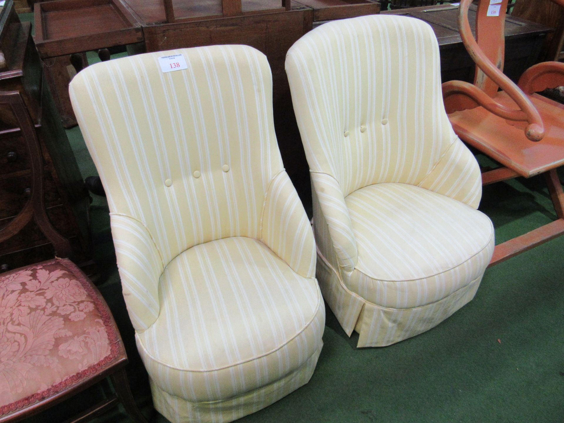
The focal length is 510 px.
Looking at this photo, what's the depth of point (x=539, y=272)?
1.87m
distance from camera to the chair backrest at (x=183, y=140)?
1.32m
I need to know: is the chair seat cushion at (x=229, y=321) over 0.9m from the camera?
Yep
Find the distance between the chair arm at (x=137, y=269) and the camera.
1.22m
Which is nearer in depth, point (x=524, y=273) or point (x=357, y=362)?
Point (x=357, y=362)
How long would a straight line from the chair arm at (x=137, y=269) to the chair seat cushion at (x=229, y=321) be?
0.25m
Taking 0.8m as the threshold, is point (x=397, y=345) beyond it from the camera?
Yep
